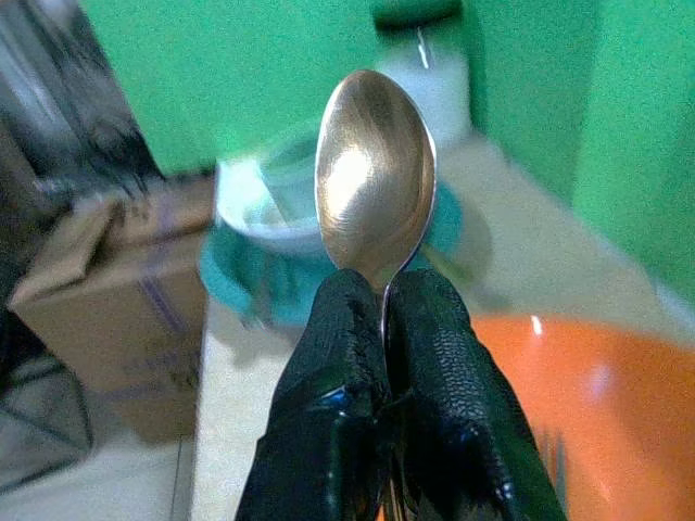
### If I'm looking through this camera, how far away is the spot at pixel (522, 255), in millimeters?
355 millimeters.

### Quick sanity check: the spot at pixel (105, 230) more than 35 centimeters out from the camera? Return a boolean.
True

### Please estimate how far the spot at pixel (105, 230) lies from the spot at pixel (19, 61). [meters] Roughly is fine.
0.69 meters.

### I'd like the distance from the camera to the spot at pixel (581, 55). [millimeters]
295 millimeters.

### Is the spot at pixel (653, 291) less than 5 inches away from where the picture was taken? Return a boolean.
False

